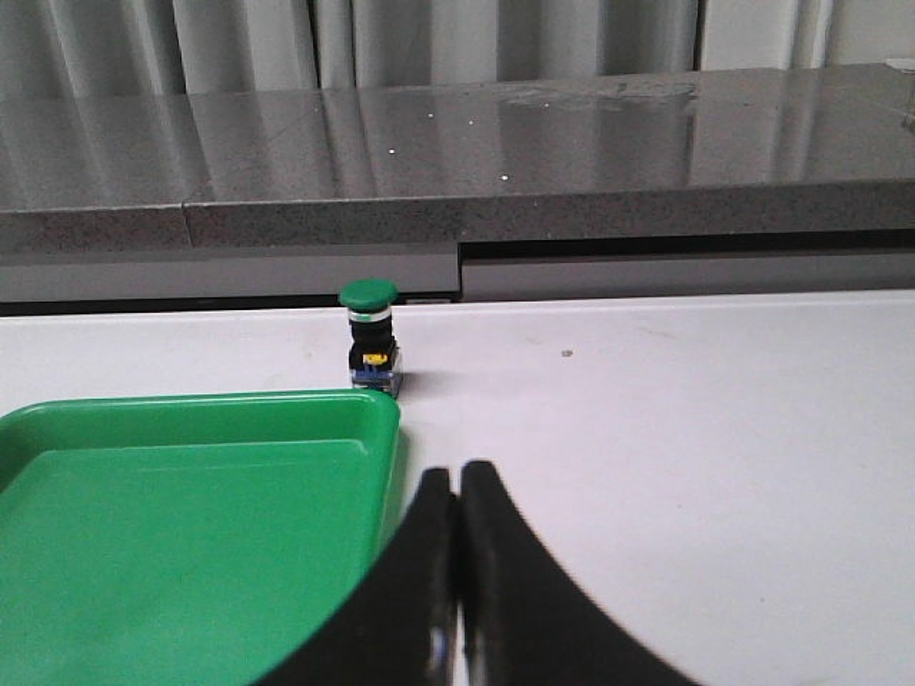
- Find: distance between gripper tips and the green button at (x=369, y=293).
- 348 mm
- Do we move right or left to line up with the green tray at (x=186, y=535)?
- Left
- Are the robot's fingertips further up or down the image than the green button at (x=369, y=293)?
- Down
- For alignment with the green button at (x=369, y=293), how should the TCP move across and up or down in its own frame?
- Left 59 mm, down 69 mm
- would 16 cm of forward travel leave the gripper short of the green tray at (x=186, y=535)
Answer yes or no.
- Yes
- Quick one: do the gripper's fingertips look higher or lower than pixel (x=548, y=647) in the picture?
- Higher
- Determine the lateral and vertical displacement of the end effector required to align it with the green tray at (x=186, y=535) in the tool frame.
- Left 145 mm, down 164 mm
